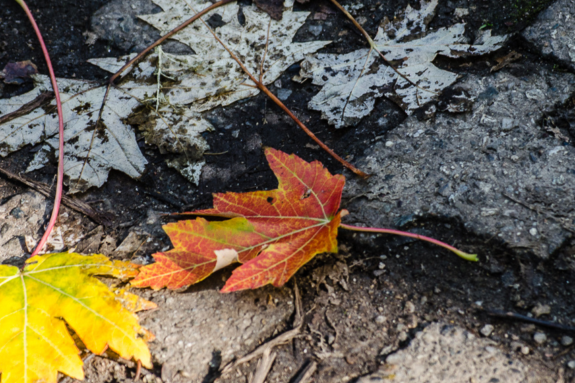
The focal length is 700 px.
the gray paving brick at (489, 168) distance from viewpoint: 320 mm
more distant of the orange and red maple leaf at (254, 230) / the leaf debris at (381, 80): The leaf debris
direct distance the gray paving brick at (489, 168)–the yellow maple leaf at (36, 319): 202 mm
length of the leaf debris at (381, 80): 106 mm
